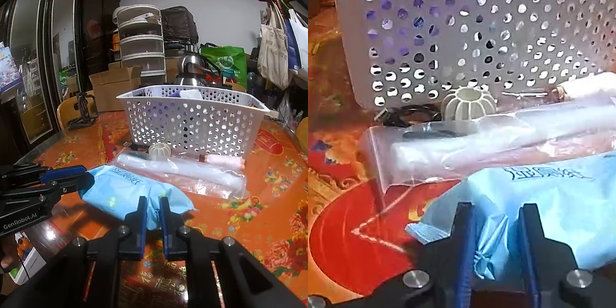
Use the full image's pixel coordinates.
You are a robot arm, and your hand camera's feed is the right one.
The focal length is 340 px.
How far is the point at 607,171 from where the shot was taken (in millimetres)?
153

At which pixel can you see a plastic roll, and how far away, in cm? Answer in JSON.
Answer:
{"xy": [520, 135], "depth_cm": 25.2}

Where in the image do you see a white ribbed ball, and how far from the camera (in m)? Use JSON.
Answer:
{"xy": [467, 105], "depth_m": 0.252}

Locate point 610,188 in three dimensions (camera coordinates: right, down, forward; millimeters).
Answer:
(66, 17, 141)

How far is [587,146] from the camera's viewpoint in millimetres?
258

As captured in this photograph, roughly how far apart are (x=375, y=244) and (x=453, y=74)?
0.149 m

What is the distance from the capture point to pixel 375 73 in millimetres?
258

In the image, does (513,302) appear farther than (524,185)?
Yes

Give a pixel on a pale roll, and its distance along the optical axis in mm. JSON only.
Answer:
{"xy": [601, 85], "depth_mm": 295}

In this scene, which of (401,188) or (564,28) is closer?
(401,188)

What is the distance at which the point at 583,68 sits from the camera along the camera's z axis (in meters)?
0.309

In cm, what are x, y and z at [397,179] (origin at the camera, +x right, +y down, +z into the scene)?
(-4.0, 1.6, 20.7)

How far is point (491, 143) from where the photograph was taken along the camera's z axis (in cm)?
24.4

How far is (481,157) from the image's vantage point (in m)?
0.238

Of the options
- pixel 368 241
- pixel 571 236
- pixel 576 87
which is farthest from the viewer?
pixel 576 87

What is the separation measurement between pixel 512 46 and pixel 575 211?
175 mm

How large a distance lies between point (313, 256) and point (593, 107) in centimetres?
24.3

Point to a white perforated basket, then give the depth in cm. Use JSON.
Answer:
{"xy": [488, 24], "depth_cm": 24.6}

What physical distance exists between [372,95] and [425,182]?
101 millimetres

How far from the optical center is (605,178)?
148 mm

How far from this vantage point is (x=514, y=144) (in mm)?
250
